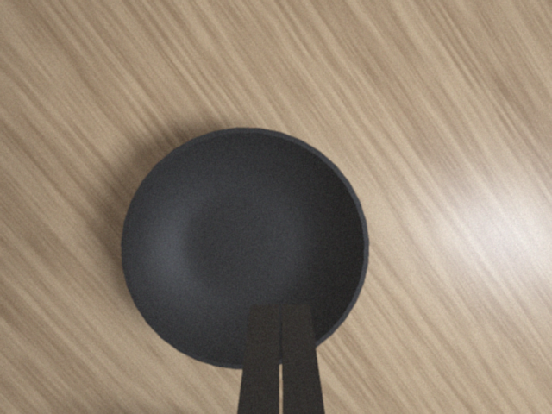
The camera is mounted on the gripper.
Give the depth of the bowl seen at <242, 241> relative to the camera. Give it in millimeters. approximately 215 millimeters
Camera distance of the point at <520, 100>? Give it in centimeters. approximately 22.0 centimeters
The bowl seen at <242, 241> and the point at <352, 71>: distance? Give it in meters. approximately 0.130 meters
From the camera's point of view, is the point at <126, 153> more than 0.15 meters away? yes
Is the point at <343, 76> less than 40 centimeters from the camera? yes
